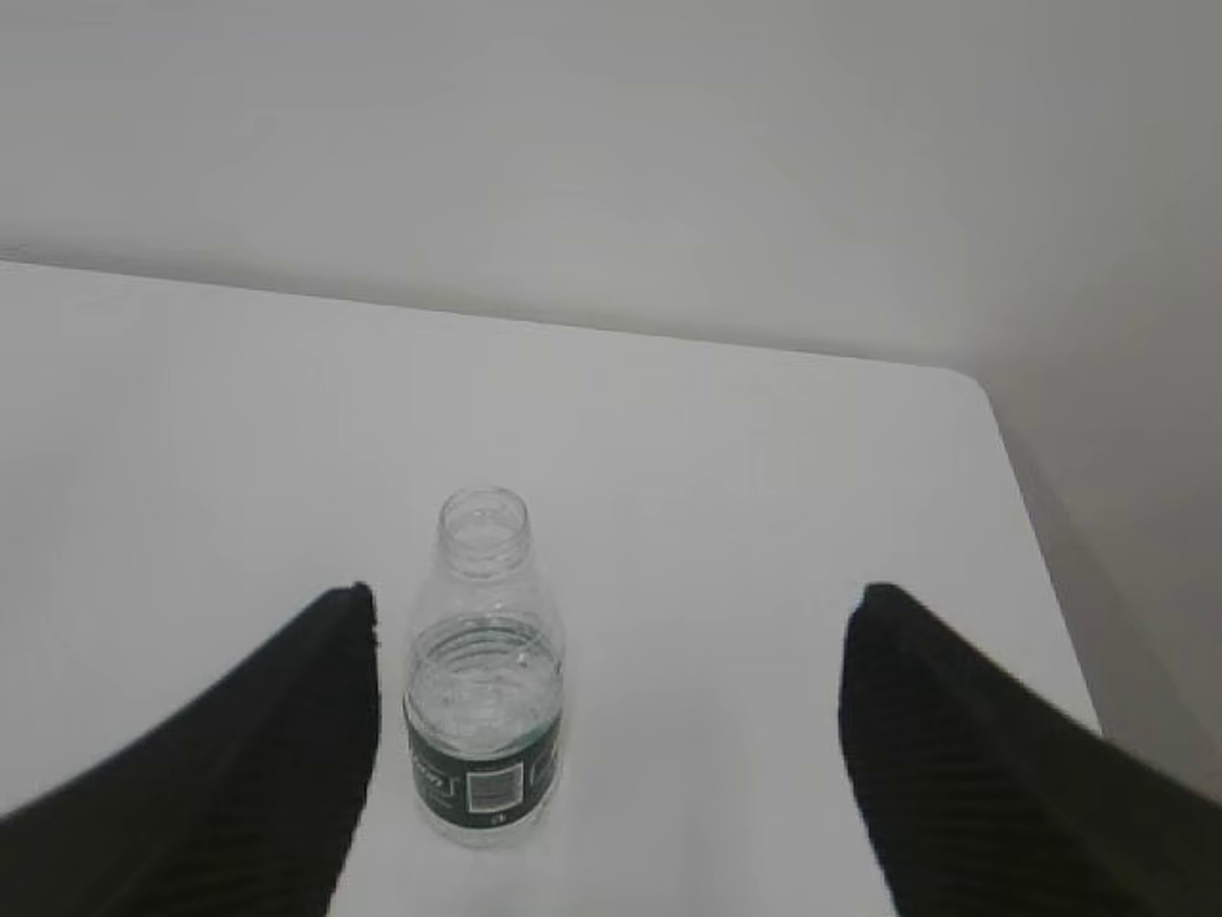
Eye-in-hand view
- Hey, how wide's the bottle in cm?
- 5.4 centimetres
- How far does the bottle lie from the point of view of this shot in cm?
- 32.0 centimetres
